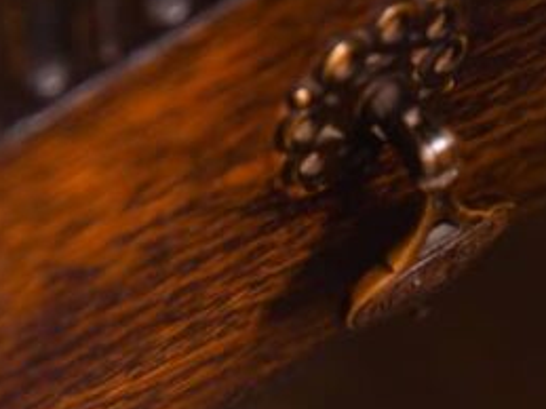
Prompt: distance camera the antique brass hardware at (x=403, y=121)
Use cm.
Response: 60.5

